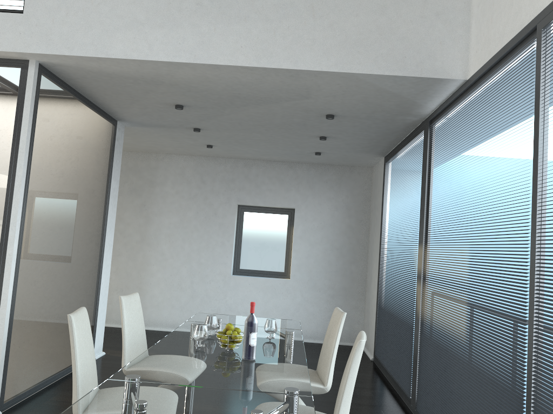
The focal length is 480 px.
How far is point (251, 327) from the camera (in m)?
2.718
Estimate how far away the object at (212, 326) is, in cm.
341.2
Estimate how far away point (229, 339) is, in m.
2.894
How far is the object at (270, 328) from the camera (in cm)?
344.6
